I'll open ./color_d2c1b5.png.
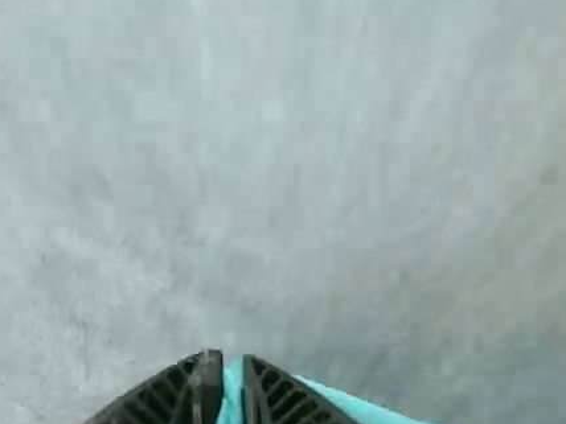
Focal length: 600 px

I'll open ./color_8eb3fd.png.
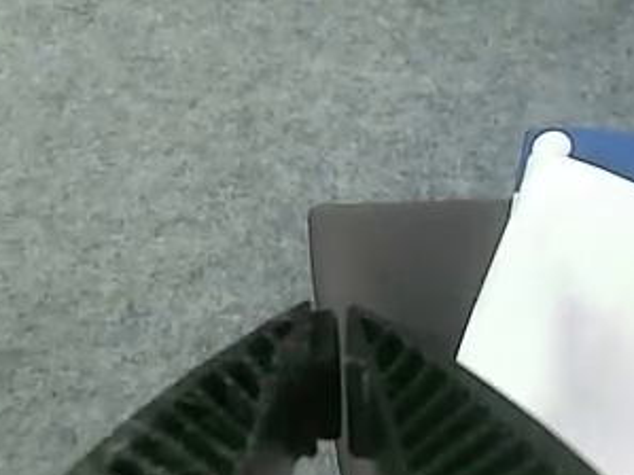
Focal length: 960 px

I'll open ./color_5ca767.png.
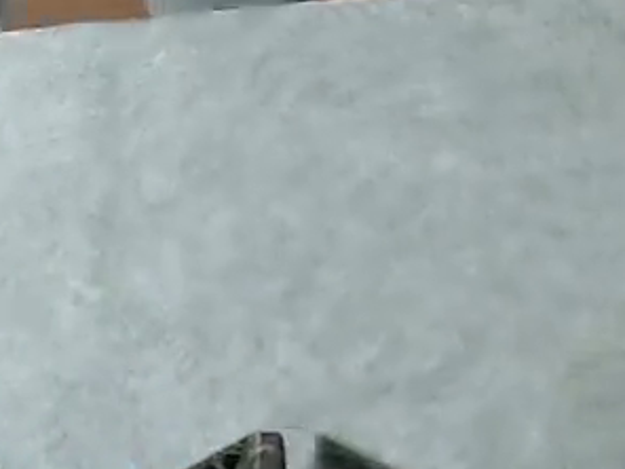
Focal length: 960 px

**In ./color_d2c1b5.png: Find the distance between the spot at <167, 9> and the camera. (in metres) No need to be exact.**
0.24 meters

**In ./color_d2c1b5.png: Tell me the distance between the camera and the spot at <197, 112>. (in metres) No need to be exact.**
0.25 meters

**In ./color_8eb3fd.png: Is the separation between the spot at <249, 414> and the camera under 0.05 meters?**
No

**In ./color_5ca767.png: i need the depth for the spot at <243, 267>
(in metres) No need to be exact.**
0.43 meters

